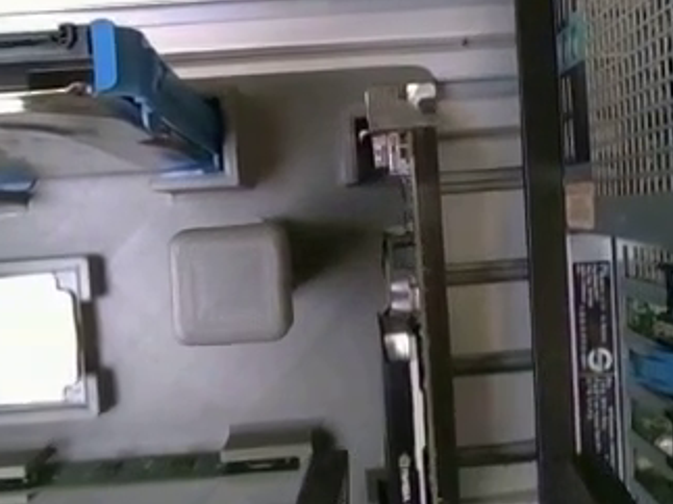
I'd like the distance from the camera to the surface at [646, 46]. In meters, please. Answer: around 0.228m
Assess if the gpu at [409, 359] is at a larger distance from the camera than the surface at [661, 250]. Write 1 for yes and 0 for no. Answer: 1
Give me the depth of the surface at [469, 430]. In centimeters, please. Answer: around 35.1cm
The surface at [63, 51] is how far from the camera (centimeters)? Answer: around 19.5cm
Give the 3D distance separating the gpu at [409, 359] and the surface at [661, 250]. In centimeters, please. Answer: around 8.9cm
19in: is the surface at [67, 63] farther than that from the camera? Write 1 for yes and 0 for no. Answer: 0
